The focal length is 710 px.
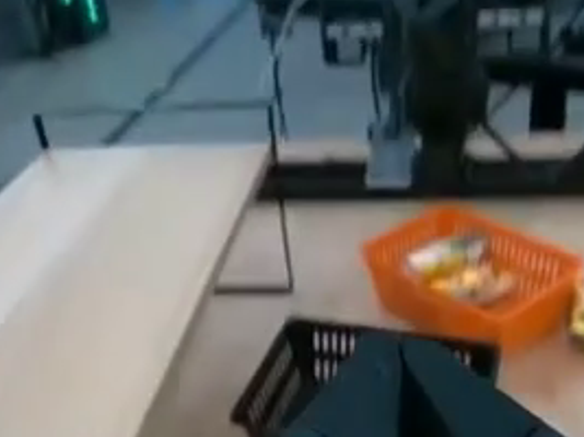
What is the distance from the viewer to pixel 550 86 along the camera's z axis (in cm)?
99.7

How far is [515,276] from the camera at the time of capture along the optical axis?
60.0cm

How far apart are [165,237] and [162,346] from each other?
0.376 ft

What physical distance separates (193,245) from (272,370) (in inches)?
4.40

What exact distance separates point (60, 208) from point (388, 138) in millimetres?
465

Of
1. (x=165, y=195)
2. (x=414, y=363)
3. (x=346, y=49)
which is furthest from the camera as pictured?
(x=346, y=49)

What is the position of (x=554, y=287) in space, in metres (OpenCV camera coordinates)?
(0.201, 0.053, 0.532)

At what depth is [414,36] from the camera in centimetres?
50.7

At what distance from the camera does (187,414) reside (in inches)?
20.87

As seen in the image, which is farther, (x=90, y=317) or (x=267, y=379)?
(x=267, y=379)

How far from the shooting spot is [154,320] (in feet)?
1.270

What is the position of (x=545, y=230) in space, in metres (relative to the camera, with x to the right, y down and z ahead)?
(0.257, 0.012, 0.705)

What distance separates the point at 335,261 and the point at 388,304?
10.7cm

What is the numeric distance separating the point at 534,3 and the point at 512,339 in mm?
260

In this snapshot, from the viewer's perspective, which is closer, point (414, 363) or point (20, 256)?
point (414, 363)

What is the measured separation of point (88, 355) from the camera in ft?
1.199

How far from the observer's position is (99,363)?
0.357 meters

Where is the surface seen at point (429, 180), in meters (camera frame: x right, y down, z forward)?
(0.154, -0.042, 0.783)

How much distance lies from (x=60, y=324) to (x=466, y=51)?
13.80 inches

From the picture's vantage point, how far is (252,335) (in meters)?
0.608

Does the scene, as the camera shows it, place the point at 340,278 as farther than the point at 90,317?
Yes

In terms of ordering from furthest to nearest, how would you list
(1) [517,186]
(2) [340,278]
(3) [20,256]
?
(1) [517,186] > (2) [340,278] > (3) [20,256]

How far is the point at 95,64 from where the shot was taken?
387.1 centimetres
